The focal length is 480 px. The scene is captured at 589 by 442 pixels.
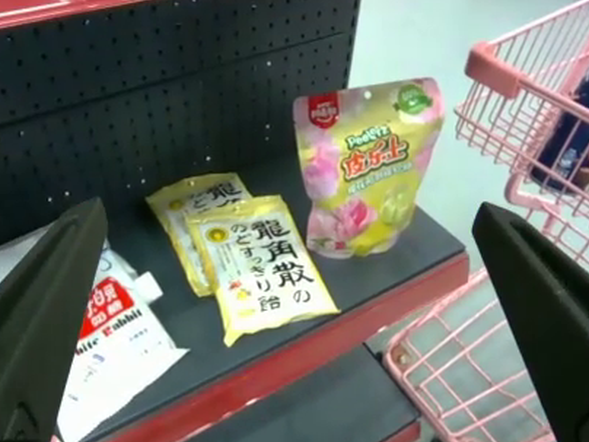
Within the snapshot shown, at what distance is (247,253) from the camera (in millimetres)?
561

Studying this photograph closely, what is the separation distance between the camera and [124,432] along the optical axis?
1.423 feet

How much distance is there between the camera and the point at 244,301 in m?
0.514

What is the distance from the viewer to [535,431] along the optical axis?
3.095 feet

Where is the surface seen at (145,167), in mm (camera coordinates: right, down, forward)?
(-198, -70, 619)

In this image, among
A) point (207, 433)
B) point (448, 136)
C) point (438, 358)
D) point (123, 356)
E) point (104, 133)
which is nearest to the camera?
point (123, 356)

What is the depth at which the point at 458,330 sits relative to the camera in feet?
3.593

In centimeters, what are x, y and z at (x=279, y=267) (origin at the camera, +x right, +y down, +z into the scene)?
(-1.9, 5.5, 55.2)

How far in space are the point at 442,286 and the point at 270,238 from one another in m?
0.230

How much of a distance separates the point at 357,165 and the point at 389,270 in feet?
0.464

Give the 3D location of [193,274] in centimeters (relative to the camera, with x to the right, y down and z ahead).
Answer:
(-12.0, 6.4, 55.3)

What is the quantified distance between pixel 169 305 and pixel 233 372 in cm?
10.9

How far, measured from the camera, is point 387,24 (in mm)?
2525

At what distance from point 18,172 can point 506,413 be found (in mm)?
955

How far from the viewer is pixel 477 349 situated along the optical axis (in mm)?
1066

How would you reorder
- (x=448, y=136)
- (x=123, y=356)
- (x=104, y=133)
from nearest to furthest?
1. (x=123, y=356)
2. (x=104, y=133)
3. (x=448, y=136)

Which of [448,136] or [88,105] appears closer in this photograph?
[88,105]

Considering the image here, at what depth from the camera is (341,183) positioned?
536mm

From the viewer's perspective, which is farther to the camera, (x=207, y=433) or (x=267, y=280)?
(x=207, y=433)

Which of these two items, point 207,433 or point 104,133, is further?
point 207,433

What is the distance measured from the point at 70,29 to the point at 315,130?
271mm

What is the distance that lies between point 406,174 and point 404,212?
0.053m

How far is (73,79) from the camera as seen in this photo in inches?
19.83
